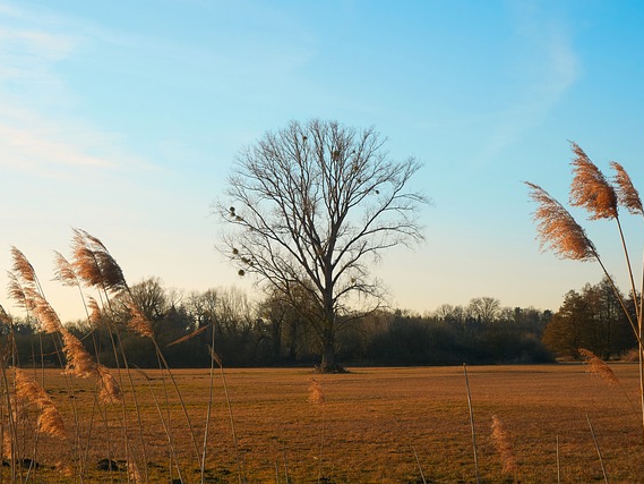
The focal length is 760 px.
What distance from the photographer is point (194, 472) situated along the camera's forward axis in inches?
348

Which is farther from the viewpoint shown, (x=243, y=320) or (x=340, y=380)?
(x=243, y=320)

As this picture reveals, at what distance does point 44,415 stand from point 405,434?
812cm

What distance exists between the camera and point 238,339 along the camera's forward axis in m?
61.6

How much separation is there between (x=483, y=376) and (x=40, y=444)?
27.7 metres

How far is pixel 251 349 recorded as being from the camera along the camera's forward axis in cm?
6130

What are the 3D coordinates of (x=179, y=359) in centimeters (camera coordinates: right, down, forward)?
(-1123, 927, 5975)

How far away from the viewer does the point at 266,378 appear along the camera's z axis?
36492mm

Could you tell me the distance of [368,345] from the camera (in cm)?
5875

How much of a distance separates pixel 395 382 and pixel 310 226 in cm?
1504

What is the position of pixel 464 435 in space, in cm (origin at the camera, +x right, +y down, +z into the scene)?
(233, 317, 1238)

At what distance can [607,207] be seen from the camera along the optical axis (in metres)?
4.61

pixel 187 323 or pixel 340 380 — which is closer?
pixel 340 380

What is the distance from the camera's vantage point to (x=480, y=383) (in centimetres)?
2942

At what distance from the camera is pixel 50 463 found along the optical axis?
9082mm

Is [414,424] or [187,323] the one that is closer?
[414,424]

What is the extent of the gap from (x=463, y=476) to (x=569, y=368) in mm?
39213

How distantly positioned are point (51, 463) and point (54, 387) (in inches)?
565

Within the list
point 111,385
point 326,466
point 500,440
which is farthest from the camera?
point 326,466

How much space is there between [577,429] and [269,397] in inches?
438

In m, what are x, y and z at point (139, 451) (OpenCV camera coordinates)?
(-2.49, 2.86, 10.36)

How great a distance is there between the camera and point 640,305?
4.50 m

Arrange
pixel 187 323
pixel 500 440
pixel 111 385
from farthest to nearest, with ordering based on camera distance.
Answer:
pixel 187 323, pixel 111 385, pixel 500 440
